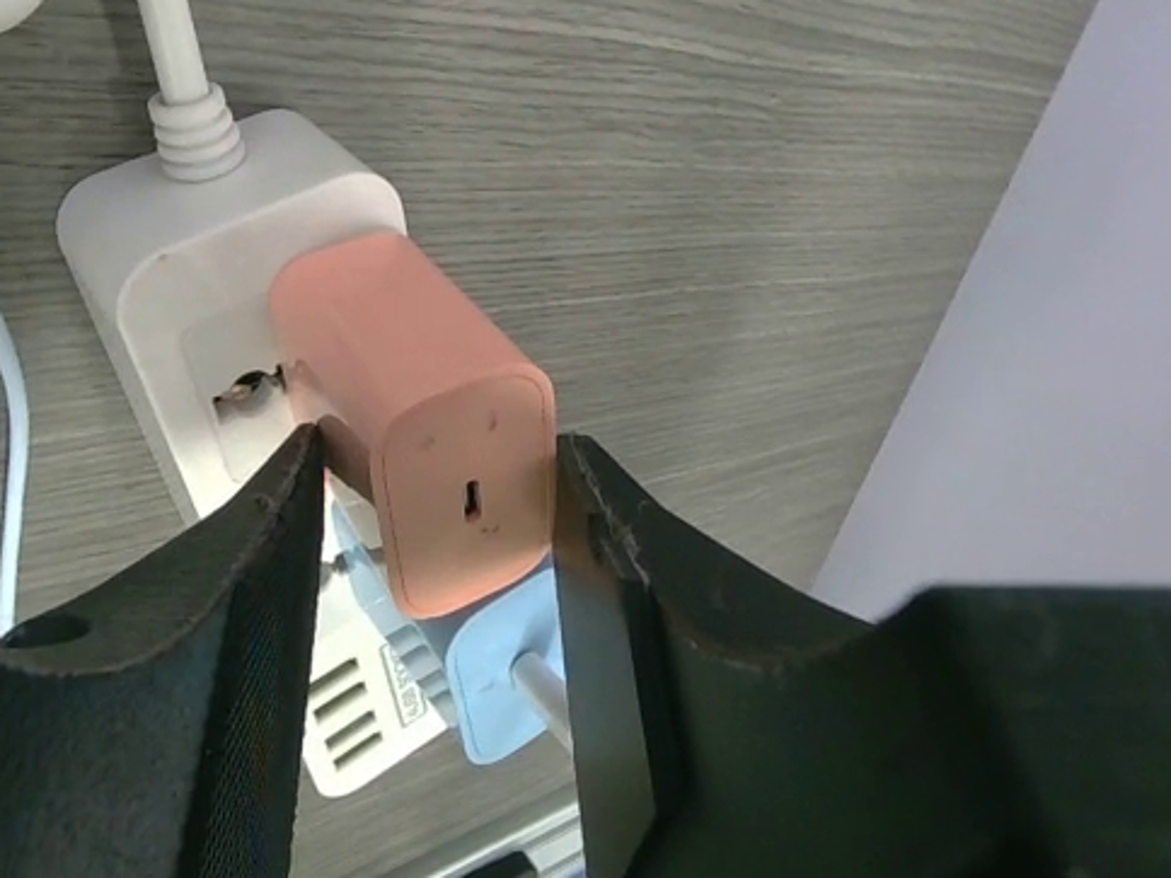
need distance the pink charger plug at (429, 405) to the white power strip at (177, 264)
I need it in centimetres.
4.4 centimetres
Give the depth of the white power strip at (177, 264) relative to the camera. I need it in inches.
5.4 inches
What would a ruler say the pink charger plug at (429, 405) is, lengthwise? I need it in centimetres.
5.8 centimetres
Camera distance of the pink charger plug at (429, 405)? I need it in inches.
4.8 inches
